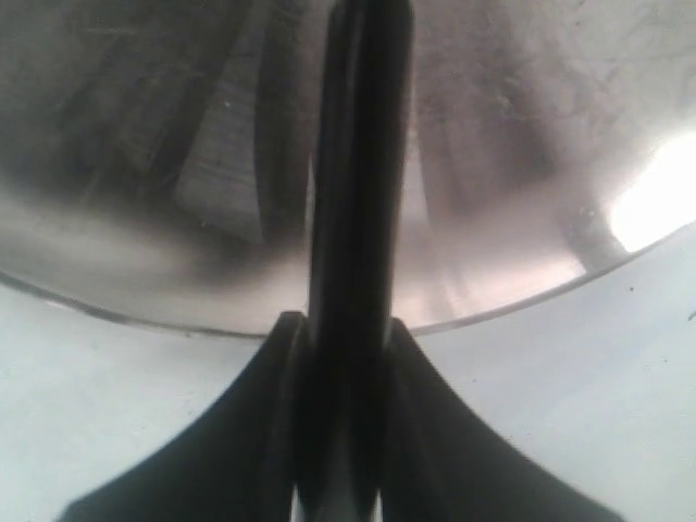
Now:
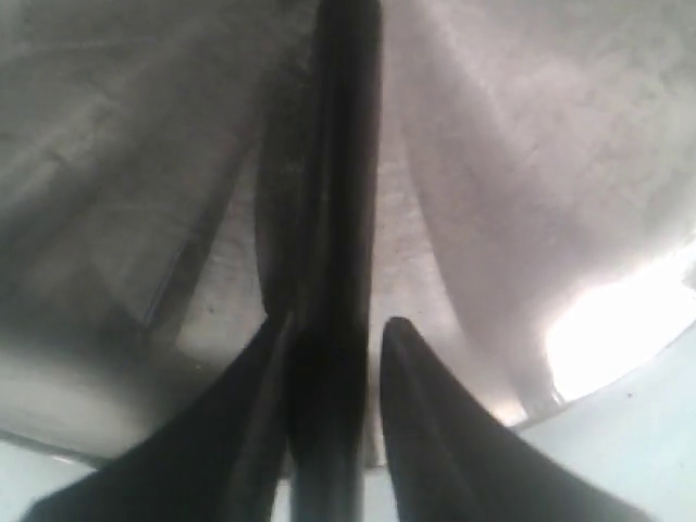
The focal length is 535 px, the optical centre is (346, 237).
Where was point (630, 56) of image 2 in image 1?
out of view
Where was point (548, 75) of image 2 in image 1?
out of view
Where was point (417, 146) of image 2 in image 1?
out of view
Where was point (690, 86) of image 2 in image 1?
out of view
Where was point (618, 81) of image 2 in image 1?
out of view
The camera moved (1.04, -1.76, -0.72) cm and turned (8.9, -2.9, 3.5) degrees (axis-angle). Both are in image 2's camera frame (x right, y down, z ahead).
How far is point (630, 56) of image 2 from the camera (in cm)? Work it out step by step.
Match in image 1: out of view, so can't triangulate
Depth ≈ 12.1 cm
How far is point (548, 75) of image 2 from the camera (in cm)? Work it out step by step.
Match in image 1: out of view, so can't triangulate
Depth ≈ 11.8 cm
